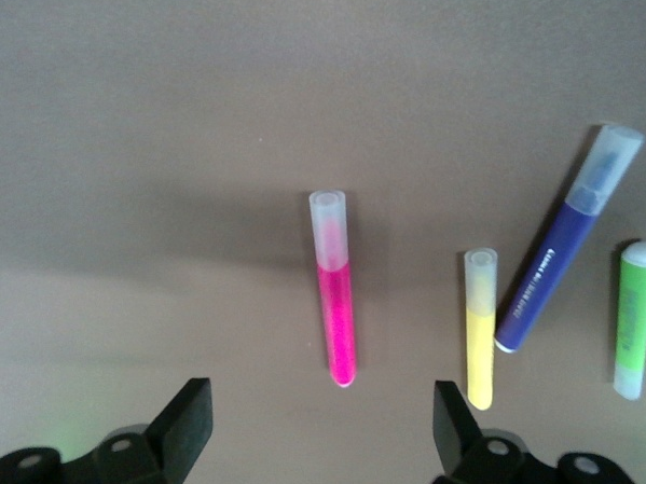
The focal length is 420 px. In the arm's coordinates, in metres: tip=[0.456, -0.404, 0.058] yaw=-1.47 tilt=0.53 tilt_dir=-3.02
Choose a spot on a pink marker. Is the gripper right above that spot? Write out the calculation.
Pink marker: pixel (327, 204)
Spot straight below the gripper: (325, 305)
Offset right in the picture ≈ 0.004 m
Offset up in the picture ≈ 0.058 m
Picture right, in the arm's axes = (cos(yaw), sin(yaw)) = (cos(-1.47), sin(-1.47)) = (0.101, -0.995)
Picture up, in the arm's axes = (-sin(yaw), cos(yaw)) = (0.995, 0.101)
Move = offset right × picture right + offset up × picture up = 0.004 × (0.101, -0.995) + 0.058 × (0.995, 0.101) = (0.058, 0.002) m
New position = tip + move = (0.456, -0.404) + (0.058, 0.002) = (0.514, -0.402) m
Length of the move = √(0.058² + 0.002²) = 0.058 m
Lined up (within 0.02 m)? 0.058 ≥ 0.02, so no
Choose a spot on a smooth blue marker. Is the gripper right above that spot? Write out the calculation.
Smooth blue marker: pixel (617, 144)
Spot straight below the gripper: (325, 305)
Offset right in the picture ≈ 0.121 m
Offset up in the picture ≈ 0.083 m
Picture right, in the arm's axes = (cos(yaw), sin(yaw)) = (cos(-1.47), sin(-1.47)) = (0.101, -0.995)
Picture up, in the arm's axes = (-sin(yaw), cos(yaw)) = (0.995, 0.101)
Move = offset right × picture right + offset up × picture up = 0.121 × (0.101, -0.995) + 0.083 × (0.995, 0.101) = (0.095, -0.112) m
New position = tip + move = (0.456, -0.404) + (0.095, -0.112) = (0.551, -0.516) m
Length of the move = √(0.095² + (-0.112)²) = 0.147 m
Lined up (within 0.02 m)? 0.147 ≥ 0.02, so no
